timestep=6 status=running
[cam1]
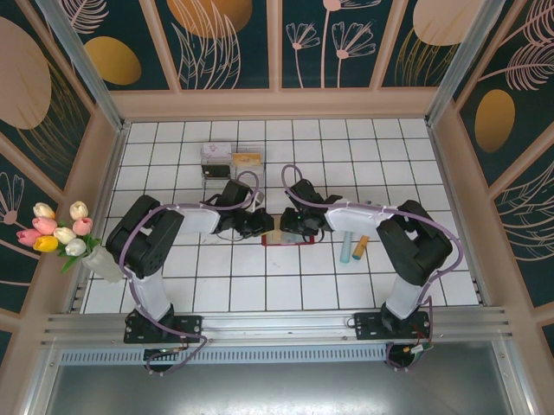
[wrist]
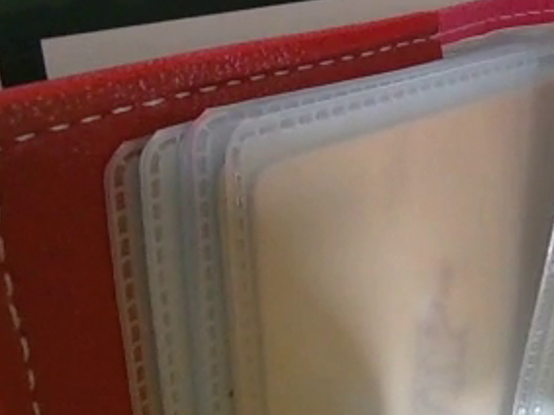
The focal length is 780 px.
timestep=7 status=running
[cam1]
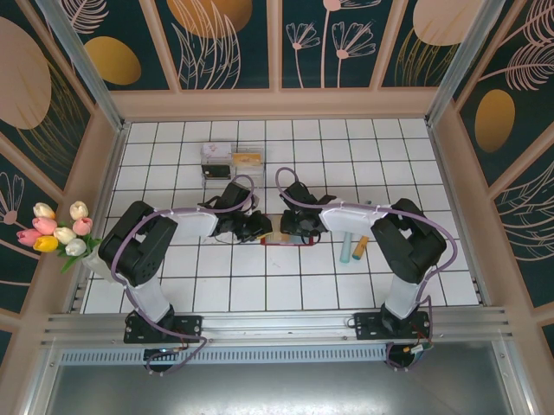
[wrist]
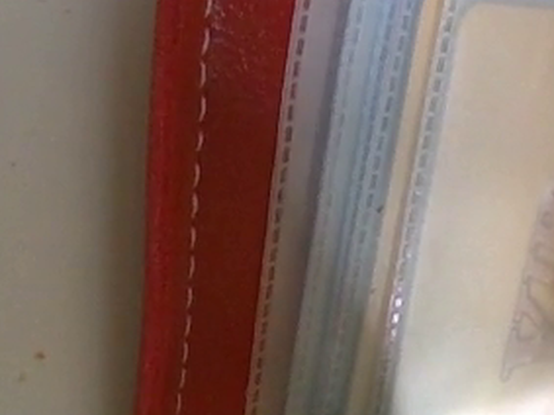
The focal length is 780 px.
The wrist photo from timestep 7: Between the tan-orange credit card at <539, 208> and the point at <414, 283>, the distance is 23 millimetres.
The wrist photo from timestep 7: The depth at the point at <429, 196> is 84 millimetres.
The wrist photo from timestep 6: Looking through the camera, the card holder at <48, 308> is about 66 millimetres away.
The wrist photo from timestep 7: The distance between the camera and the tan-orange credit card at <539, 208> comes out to 98 millimetres.
